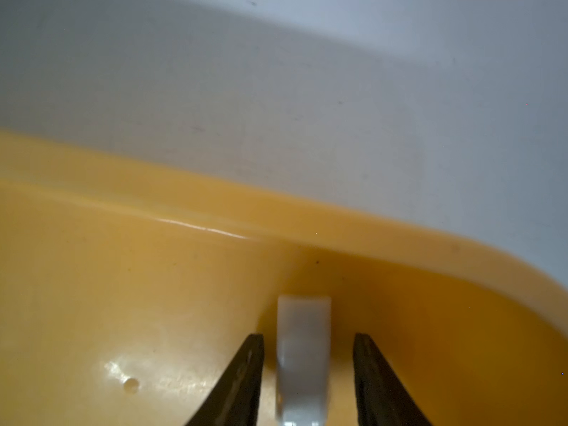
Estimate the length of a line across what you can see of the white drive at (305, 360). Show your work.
Real size ~ 2.0 cm
Edges: (277, 360), (329, 361)
Size in pixels = sqrt((329 - 277)**2 + (361 - 360)**2) = 52 px
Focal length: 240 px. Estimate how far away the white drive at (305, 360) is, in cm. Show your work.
Depth = focal length * real size / size in pixels = 240 * 2.0 / 52 = 9.2 cm
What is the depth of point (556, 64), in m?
0.101
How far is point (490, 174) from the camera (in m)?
0.102
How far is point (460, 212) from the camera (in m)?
0.102
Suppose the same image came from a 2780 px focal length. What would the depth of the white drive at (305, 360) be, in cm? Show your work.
Depth = focal length * real size / size in pixels = 2780 * 2.0 / 52 = 106.9 cm
